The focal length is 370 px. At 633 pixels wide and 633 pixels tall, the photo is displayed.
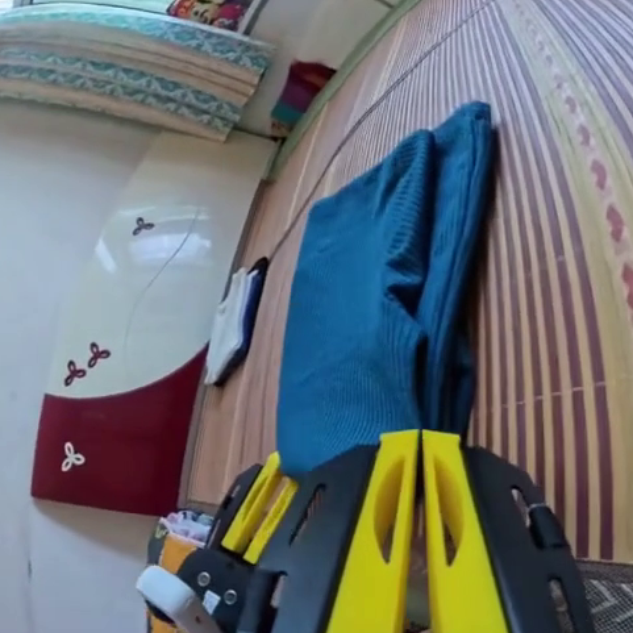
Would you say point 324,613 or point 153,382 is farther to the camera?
point 153,382

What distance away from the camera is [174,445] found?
4.257 ft

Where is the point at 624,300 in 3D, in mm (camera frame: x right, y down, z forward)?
(141, -19, 137)

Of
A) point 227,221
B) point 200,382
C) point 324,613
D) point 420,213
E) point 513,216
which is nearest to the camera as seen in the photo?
point 324,613

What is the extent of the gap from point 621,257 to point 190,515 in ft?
4.105

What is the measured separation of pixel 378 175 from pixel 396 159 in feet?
0.169

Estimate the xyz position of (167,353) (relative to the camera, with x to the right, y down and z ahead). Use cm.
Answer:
(-58.9, 11.2, 144.1)

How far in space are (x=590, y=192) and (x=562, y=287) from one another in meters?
0.064

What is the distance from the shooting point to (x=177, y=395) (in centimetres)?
137.9

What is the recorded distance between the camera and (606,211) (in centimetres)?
16.3

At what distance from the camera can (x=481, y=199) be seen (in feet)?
0.861

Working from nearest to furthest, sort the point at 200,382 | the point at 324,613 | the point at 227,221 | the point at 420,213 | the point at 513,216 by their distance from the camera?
the point at 324,613 < the point at 513,216 < the point at 420,213 < the point at 200,382 < the point at 227,221

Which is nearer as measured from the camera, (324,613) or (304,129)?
(324,613)

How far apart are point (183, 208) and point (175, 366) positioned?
30.81 inches

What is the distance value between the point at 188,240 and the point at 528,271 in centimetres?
168.1

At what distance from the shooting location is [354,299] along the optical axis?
0.359 metres

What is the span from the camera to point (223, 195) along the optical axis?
1863mm

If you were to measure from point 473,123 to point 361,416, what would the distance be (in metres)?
0.264

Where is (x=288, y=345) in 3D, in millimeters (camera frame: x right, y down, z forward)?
(-35, 35, 471)

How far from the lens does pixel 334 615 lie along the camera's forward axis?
0.054 meters

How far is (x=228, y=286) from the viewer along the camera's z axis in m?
1.636

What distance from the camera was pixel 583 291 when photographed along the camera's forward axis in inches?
6.39

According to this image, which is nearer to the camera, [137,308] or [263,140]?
[137,308]
